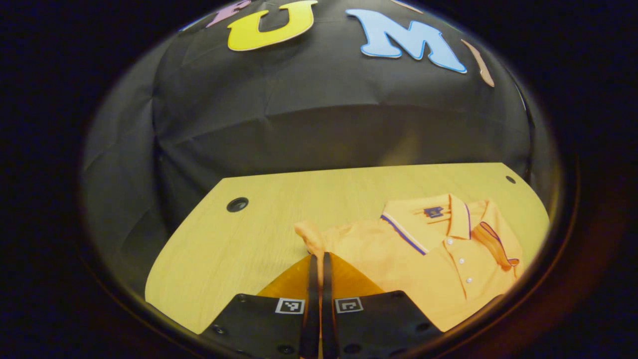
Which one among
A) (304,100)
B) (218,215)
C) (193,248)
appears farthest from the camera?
(304,100)

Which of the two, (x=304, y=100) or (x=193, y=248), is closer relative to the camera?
(x=193, y=248)

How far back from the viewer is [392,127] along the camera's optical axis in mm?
381

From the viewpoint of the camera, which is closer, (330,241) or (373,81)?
(330,241)

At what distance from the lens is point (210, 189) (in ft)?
1.87

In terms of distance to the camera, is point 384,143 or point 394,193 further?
point 384,143

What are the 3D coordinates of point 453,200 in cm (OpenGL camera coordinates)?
(26.1, -3.6, -22.6)

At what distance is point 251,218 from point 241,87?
1.404ft

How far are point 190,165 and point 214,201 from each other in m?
0.35

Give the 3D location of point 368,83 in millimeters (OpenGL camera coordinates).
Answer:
(128, 300, -324)

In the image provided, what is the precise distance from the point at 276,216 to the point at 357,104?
0.36 meters

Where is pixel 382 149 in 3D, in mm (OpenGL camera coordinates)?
(179, 112, -420)

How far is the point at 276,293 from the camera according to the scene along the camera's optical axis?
75 mm

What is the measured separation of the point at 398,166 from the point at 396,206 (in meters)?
0.20

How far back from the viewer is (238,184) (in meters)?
0.42

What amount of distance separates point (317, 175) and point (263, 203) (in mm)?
161

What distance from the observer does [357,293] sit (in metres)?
0.07

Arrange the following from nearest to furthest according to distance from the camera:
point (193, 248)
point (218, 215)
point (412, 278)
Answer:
point (412, 278), point (193, 248), point (218, 215)

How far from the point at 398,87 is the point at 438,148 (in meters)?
0.25

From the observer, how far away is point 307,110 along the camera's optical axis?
385 millimetres

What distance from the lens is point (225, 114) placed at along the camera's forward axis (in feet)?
1.32

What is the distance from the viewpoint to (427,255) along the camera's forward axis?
0.16 metres

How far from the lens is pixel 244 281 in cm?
16.0
